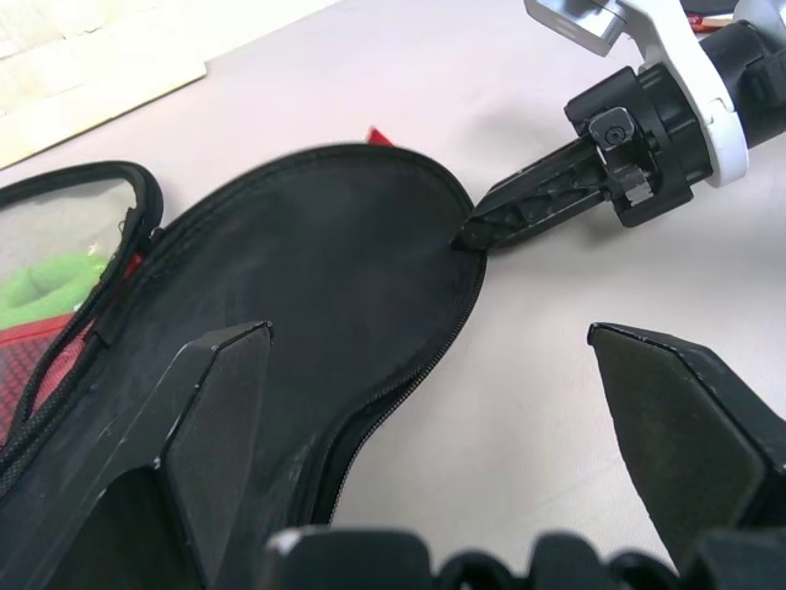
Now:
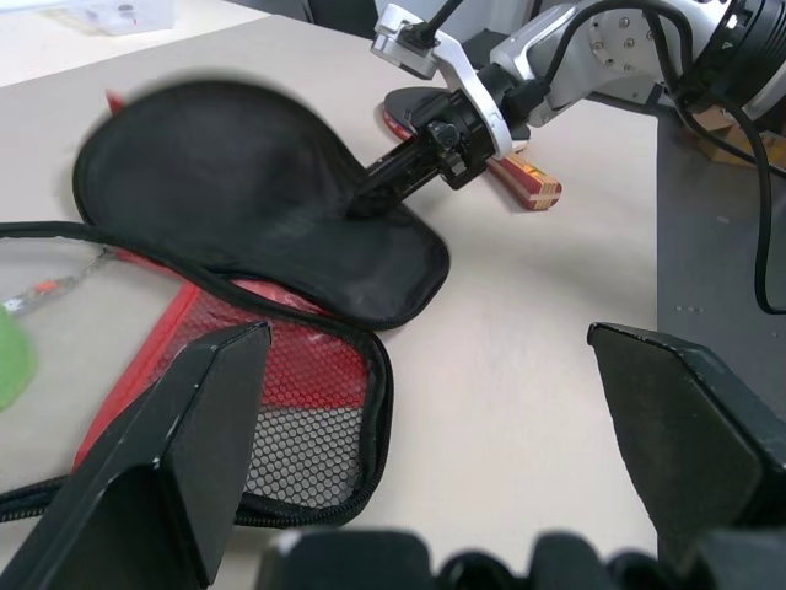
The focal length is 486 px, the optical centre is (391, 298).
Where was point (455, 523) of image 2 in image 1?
hidden
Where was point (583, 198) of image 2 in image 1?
out of view
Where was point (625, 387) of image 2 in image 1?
on the gripper
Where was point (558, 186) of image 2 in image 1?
out of view
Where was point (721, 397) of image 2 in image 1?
on the gripper
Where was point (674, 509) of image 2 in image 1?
on the gripper
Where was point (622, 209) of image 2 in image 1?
out of view
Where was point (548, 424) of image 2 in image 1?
out of view
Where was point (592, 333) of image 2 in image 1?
on the gripper
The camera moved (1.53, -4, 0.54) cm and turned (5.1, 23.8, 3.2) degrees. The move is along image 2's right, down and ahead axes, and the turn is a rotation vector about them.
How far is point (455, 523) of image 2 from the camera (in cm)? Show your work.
Same point in image 1: hidden, so can't triangulate
Depth by eye ≈ 20.7 cm
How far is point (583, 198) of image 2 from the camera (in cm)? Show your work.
Same point in image 1: out of view, so can't triangulate
Depth by eye ≈ 43.6 cm
